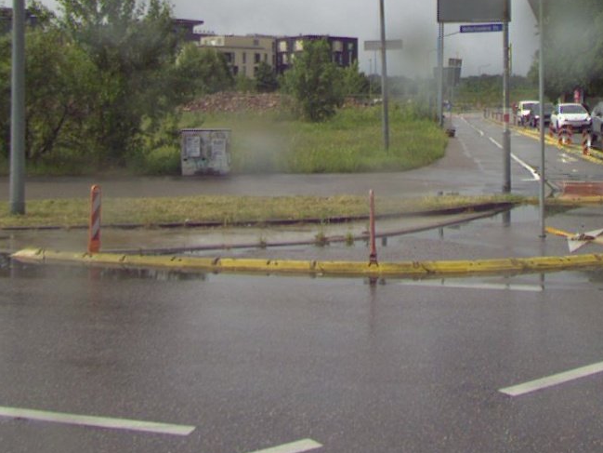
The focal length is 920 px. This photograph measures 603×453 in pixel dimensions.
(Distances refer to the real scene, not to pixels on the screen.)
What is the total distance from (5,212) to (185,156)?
7761mm

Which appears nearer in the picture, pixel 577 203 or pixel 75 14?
pixel 577 203

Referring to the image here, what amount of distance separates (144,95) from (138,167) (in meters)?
1.62

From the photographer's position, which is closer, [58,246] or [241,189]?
[58,246]

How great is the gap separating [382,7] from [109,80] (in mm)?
7261

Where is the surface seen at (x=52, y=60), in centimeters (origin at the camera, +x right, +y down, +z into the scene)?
(-574, -363, 2079)

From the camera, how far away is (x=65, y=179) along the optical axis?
19889mm

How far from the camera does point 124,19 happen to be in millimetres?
20060

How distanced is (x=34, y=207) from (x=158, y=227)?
10.6 ft

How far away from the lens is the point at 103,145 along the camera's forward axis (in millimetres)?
21403

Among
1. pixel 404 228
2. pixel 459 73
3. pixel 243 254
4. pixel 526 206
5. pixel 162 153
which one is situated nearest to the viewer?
pixel 243 254

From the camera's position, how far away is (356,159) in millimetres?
21774

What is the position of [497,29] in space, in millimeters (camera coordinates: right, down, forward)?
(3960, -3836, 18434)

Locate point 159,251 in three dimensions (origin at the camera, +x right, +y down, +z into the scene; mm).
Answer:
(-1609, 257, 10478)

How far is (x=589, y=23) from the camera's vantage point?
238 ft

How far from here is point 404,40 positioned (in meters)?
23.7

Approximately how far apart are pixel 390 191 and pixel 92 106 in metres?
7.54

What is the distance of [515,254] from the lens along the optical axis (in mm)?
10276

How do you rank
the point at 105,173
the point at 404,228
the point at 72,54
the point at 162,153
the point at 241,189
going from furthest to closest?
the point at 162,153, the point at 72,54, the point at 105,173, the point at 241,189, the point at 404,228

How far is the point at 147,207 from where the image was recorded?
14.2 m

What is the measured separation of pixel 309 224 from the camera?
41.3ft

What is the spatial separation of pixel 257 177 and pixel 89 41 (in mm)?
4755

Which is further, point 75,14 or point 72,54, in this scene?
point 72,54
